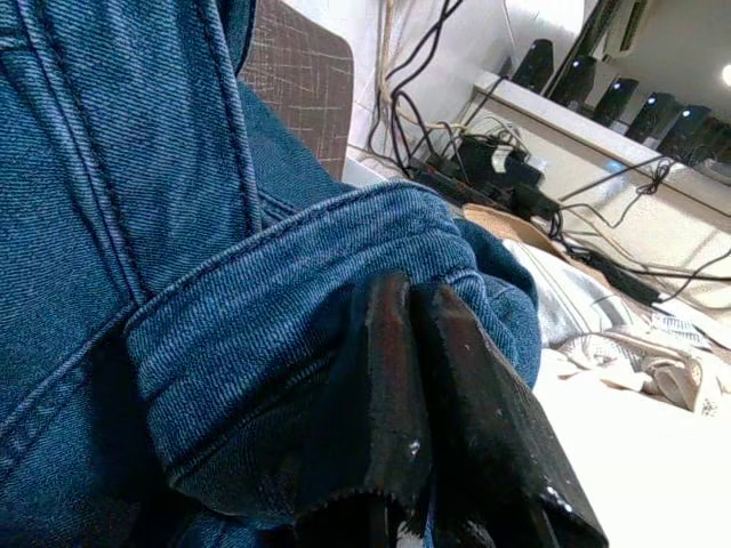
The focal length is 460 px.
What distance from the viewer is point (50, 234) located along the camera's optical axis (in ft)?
0.313

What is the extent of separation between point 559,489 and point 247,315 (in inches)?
2.62

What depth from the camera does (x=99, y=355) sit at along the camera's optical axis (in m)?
0.104

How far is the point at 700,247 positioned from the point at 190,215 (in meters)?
0.914

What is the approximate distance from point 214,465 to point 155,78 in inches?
3.19

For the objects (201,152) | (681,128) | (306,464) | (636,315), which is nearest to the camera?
(306,464)

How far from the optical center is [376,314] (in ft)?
0.274

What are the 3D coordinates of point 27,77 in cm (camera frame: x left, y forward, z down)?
(6.2, 8.7, -3.6)

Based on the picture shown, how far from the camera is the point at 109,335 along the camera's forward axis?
0.344 feet

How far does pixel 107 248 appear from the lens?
0.101 meters

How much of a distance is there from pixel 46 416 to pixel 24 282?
0.029 m

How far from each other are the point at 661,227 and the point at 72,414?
917 millimetres

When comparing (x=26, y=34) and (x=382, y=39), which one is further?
(x=382, y=39)

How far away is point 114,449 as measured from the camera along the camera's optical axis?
0.106 metres

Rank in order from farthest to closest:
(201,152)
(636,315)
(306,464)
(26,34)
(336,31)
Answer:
1. (336,31)
2. (636,315)
3. (201,152)
4. (26,34)
5. (306,464)

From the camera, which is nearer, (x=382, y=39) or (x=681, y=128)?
(x=382, y=39)

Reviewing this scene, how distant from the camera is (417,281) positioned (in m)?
0.115

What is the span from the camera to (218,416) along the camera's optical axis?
94 mm

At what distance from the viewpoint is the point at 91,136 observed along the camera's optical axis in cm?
9.3

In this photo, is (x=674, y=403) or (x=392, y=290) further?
(x=674, y=403)

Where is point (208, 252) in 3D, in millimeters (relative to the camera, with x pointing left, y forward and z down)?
(37, 112, -4)

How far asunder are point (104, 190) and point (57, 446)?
5.7 cm

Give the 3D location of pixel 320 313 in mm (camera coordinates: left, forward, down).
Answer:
(9, 103, 10)
